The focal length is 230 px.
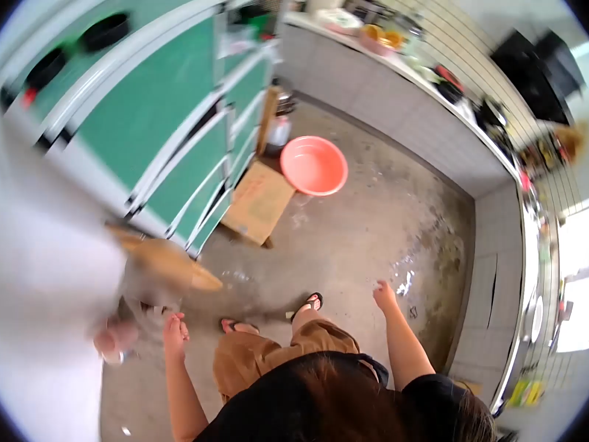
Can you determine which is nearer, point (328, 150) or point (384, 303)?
point (384, 303)

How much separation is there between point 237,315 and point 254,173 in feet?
2.71

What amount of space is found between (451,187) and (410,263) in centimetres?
85.5

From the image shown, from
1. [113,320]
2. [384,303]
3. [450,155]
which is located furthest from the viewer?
[450,155]

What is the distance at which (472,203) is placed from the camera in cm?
170.4

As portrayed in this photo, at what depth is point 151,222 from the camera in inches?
22.42

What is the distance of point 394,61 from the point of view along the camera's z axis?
104.5cm

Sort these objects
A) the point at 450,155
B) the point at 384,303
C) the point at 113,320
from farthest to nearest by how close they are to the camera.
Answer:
the point at 450,155 > the point at 113,320 > the point at 384,303

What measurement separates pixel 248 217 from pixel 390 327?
3.059 ft

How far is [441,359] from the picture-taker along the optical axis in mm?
1321

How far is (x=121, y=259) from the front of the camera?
2.831 ft

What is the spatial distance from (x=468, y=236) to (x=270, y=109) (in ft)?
6.42

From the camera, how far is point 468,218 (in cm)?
168.3

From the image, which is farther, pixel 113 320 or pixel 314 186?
pixel 314 186

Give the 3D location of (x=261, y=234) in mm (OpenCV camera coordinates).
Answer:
(-184, 74, 1253)

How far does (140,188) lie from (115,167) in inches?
3.01

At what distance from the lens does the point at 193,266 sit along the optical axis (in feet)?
3.51

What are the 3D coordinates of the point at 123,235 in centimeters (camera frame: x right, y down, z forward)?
(-84.6, 7.5, 88.4)

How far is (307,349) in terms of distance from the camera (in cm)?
43.8

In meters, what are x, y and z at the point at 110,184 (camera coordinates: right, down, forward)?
(-0.337, -0.066, 0.310)

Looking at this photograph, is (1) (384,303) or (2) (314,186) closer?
(1) (384,303)

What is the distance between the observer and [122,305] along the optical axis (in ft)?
2.86

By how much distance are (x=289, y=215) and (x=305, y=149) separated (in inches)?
16.33
